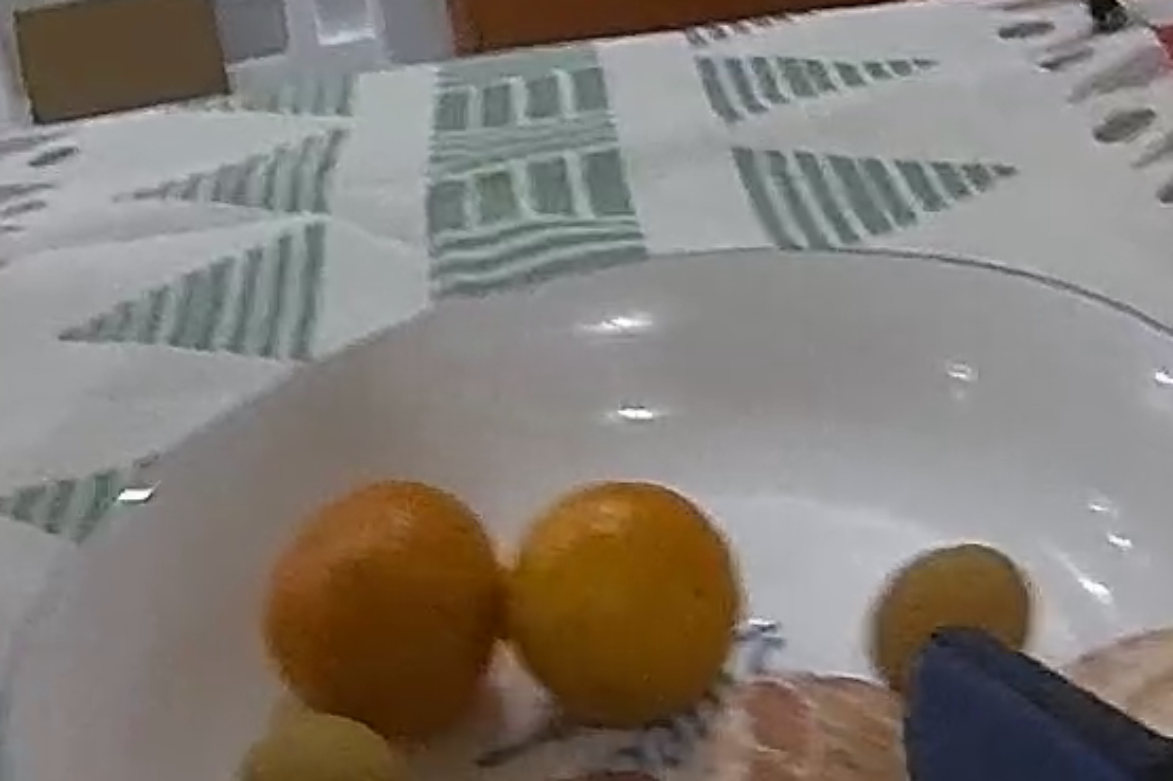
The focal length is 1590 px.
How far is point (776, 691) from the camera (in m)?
0.221
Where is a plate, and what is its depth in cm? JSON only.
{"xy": [858, 418], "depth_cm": 28.7}
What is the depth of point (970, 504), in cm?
26.7
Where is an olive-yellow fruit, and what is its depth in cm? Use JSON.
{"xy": [318, 779], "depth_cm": 22.4}
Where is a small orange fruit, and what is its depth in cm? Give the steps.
Pixel: (388, 578)
Endpoints: (278, 561), (495, 645)
Apparent size = √((495 − 278)² + (645 − 561)²) = 233 px
Actual size ≈ 3.8 cm
Depth = focal length × actual size ÷ apparent size = 1590 × 3.8 ÷ 233 = 25.9 cm
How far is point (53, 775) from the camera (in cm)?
22.3
